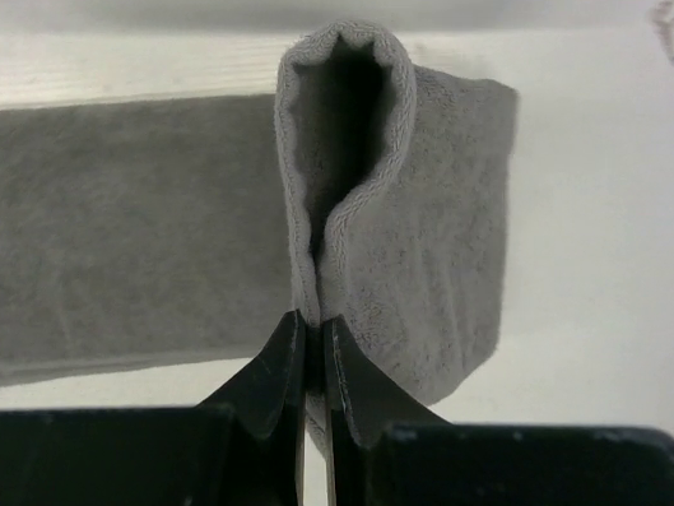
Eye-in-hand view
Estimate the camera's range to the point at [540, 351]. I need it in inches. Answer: I'd say 15.6 inches.
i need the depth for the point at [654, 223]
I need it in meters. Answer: The camera is 0.382 meters from the point at [654, 223].
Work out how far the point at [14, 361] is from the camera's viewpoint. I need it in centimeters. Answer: About 33.7 centimeters.
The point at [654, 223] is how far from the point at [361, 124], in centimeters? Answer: Estimated: 32.7 centimeters.
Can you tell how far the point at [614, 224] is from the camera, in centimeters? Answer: I'd say 37.7 centimeters.
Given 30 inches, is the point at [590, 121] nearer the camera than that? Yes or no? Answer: yes
